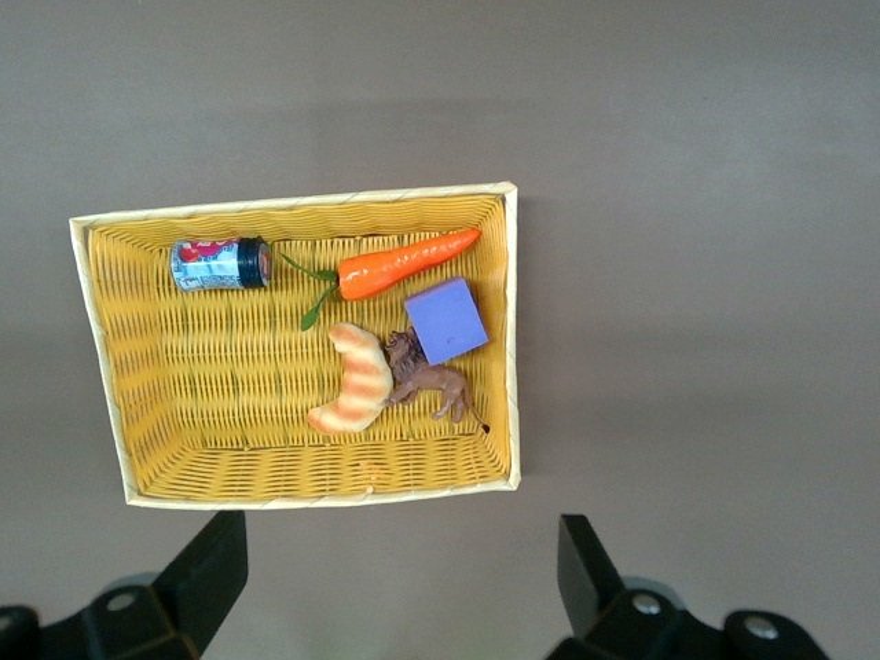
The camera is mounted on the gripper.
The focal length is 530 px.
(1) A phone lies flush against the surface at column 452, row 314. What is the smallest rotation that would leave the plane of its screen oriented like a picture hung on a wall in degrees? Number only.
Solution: 80
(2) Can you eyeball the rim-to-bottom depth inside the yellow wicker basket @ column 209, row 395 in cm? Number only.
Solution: 6
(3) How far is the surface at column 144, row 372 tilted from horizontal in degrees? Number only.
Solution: 69
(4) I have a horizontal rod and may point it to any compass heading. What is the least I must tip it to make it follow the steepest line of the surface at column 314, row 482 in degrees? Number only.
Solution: 63
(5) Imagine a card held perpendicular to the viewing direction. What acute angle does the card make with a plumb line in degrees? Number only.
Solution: 79
